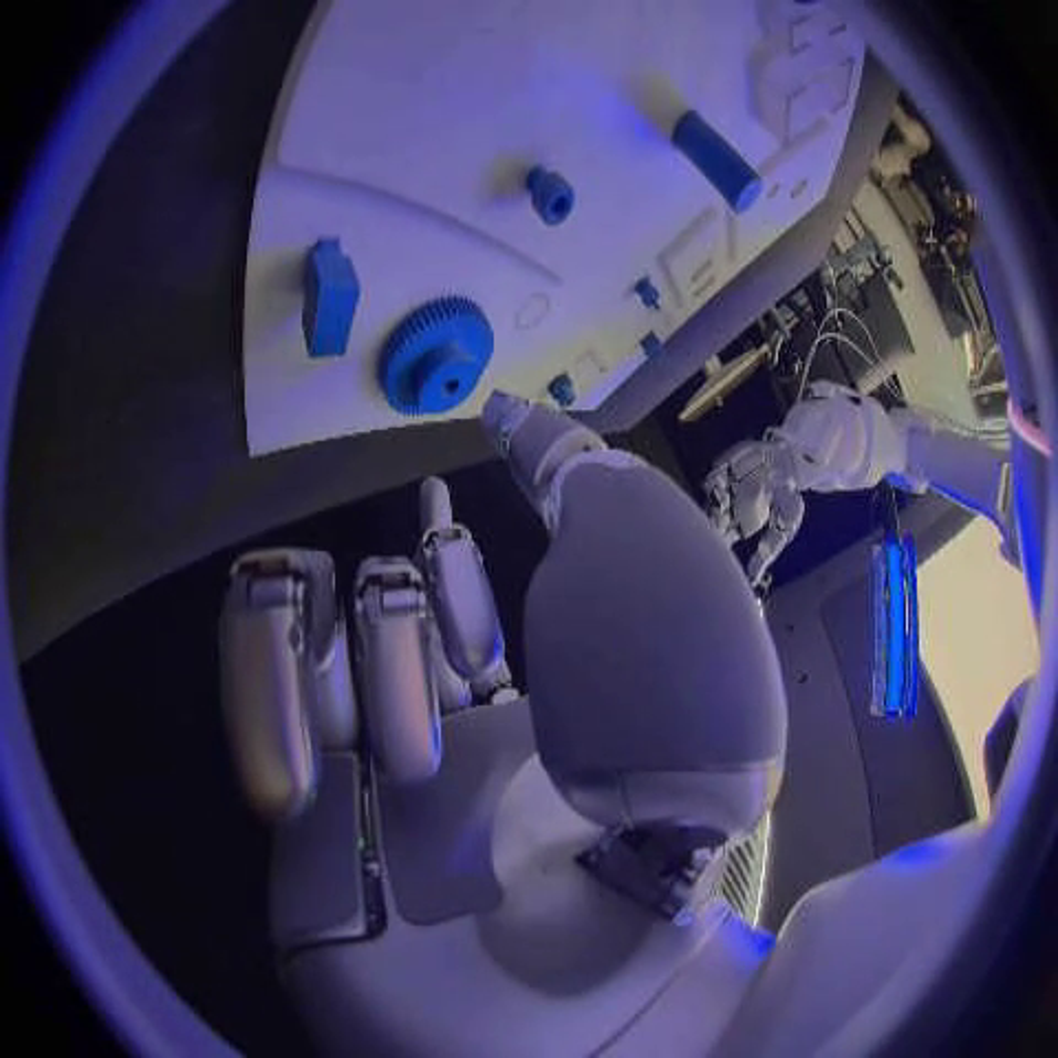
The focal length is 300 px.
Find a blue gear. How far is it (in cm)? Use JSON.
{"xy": [435, 358], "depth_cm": 12.0}
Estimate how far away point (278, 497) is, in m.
0.153
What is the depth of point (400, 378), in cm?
12.1
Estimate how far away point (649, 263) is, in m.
0.166
